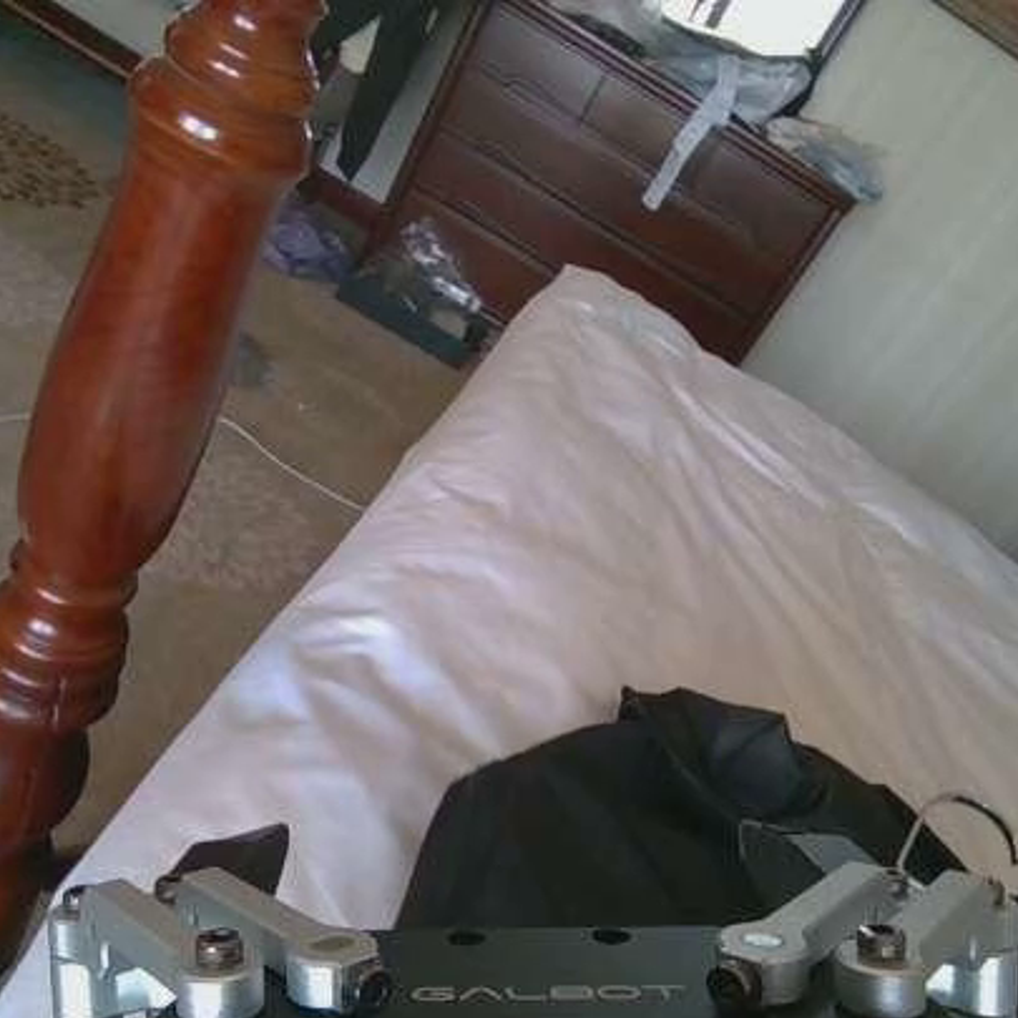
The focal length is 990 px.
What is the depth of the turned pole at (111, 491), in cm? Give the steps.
Real size ≈ 8.7 cm
Edge pixels: (24, 465), (176, 511)
Size in the image = sqrt((176 - 24)^2 + (511 - 465)^2) = 159 px
Distance from the camera = focal length * real size / size in the image = 990 * 8.7 / 159 = 54.2 cm
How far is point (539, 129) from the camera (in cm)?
279.2
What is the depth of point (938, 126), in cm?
301.6
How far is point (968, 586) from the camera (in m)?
1.322
